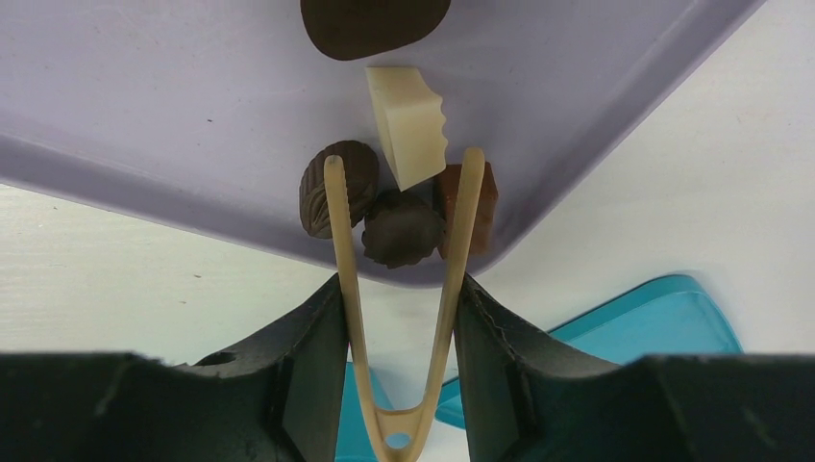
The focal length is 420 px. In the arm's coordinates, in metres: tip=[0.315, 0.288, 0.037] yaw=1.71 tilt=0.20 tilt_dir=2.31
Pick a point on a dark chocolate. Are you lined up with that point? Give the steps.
Dark chocolate: pixel (401, 231)
Where the gripper would land: (399, 269)
Gap right in the image ~ 0.002 m
Gap up in the image ~ 0.018 m
Image right, in the arm's axes = (cos(yaw), sin(yaw)) = (cos(1.71), sin(1.71)) = (-0.139, 0.990)
Image up, in the arm's axes = (-sin(yaw), cos(yaw)) = (-0.990, -0.139)
Move = gap right * image right + gap up * image up = 0.002 * (-0.139, 0.990) + 0.018 * (-0.990, -0.139) = (-0.018, -0.001) m
New position = tip + move = (0.315, 0.288) + (-0.018, -0.001) = (0.297, 0.287) m
Length of the move = sqrt((-0.018)**2 + (-0.001)**2) = 0.018 m
Lined up (within 0.02 m)? 0.018 < 0.02, so yes
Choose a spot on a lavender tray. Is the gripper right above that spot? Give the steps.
Lavender tray: pixel (193, 96)
Where the gripper would land: (399, 269)
Gap right in the image ~ -0.056 m
Gap up in the image ~ 0.061 m
Image right, in the arm's axes = (cos(yaw), sin(yaw)) = (cos(1.71), sin(1.71)) = (-0.139, 0.990)
Image up, in the arm's axes = (-sin(yaw), cos(yaw)) = (-0.990, -0.139)
Move = gap right * image right + gap up * image up = -0.056 * (-0.139, 0.990) + 0.061 * (-0.990, -0.139) = (-0.053, -0.064) m
New position = tip + move = (0.315, 0.288) + (-0.053, -0.064) = (0.262, 0.224) m
Length of the move = sqrt((-0.053)**2 + (-0.064)**2) = 0.083 m
Lined up (within 0.02 m)? 0.083 >= 0.02, so no
